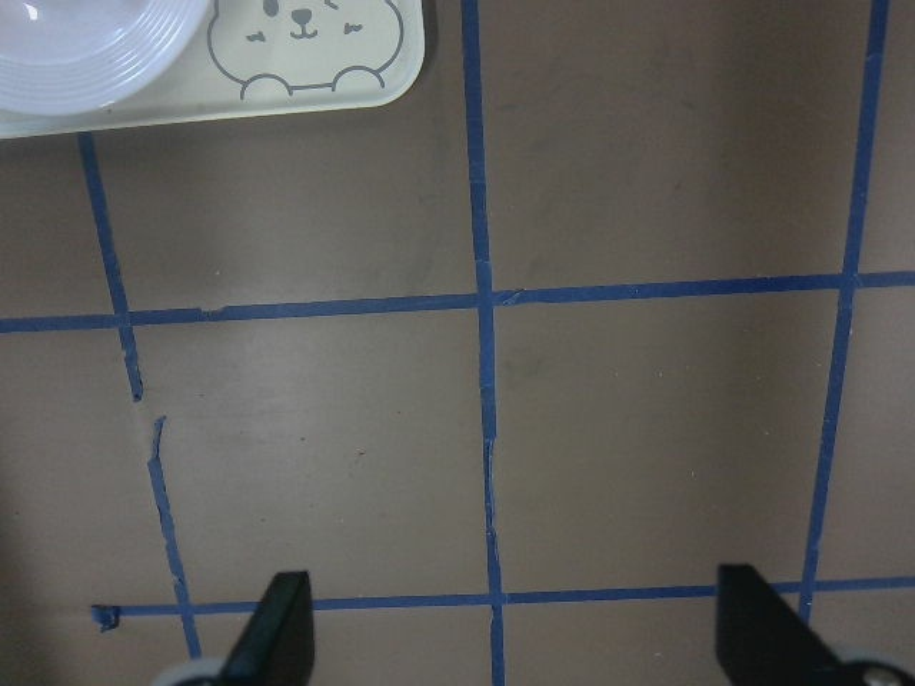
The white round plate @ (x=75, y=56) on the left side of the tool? Yes.
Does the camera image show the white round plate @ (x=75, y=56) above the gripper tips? Yes.
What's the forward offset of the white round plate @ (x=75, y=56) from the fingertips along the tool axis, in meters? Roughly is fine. That'd be 0.26 m.
